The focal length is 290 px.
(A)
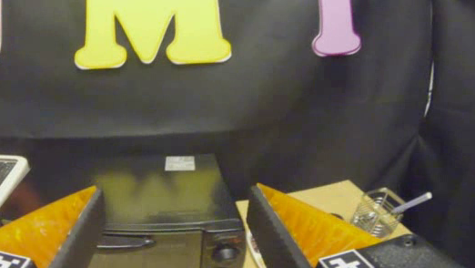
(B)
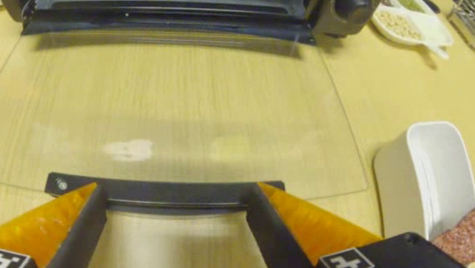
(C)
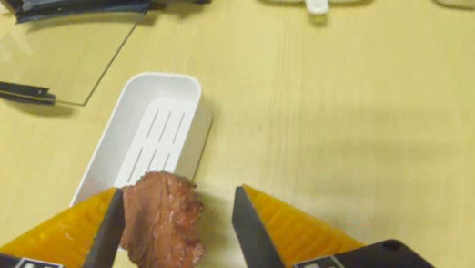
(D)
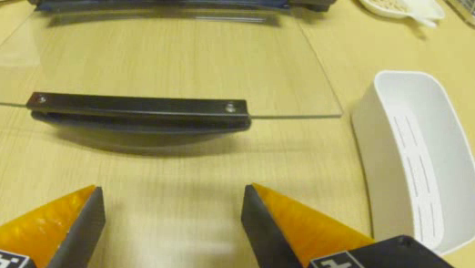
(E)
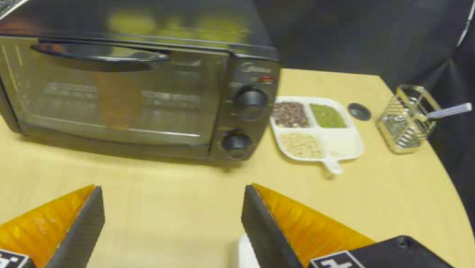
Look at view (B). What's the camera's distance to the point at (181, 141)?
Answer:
195 millimetres
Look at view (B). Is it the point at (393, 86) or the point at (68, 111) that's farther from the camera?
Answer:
the point at (393, 86)
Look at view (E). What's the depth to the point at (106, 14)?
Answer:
281 millimetres
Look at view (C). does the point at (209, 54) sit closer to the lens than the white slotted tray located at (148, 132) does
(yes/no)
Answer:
no
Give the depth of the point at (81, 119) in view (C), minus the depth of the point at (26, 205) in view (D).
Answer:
130 millimetres
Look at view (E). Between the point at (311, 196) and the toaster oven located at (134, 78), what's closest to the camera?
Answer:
the toaster oven located at (134, 78)
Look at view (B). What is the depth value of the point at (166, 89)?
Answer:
215 millimetres
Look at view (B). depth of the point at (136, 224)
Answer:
159 millimetres
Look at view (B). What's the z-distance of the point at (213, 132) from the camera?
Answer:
203 millimetres
